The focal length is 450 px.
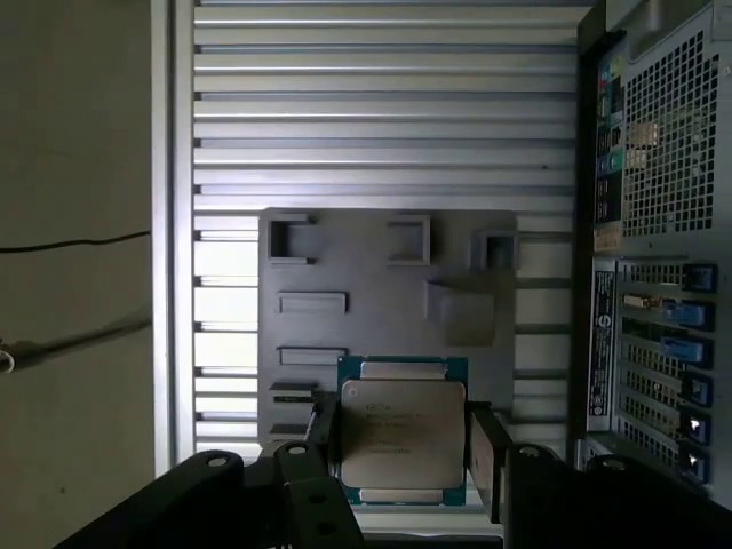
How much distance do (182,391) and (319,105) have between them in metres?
0.28

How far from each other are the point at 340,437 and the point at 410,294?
23.3 centimetres

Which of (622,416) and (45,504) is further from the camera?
(45,504)

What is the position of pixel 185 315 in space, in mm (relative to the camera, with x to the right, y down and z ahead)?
(-158, 31, 392)

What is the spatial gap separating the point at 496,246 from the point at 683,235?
129 mm

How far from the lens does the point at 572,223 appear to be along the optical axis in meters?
0.37

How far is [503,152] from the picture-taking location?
0.38 meters

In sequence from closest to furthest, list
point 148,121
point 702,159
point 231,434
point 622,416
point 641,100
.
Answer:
point 702,159, point 641,100, point 622,416, point 231,434, point 148,121

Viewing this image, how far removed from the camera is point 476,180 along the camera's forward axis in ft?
1.25

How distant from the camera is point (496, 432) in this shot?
133 mm

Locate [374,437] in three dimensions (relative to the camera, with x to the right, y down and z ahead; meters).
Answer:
(0.003, 0.055, 0.156)

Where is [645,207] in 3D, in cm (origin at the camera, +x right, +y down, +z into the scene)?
(18.4, -4.8, 29.5)

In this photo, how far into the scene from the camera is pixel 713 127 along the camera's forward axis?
0.24 meters

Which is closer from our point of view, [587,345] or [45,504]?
[587,345]

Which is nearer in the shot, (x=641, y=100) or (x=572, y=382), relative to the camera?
(x=641, y=100)

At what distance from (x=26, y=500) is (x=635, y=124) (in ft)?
5.44

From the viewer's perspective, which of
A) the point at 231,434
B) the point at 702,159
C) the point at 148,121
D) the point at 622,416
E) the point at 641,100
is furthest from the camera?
the point at 148,121

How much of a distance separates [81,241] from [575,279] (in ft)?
4.09

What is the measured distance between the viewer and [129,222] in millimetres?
1210

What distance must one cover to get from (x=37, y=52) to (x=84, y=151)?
297 mm

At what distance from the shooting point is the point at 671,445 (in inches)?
11.47

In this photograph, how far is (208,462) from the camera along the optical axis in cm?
10.1

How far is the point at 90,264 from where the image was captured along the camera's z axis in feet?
3.99
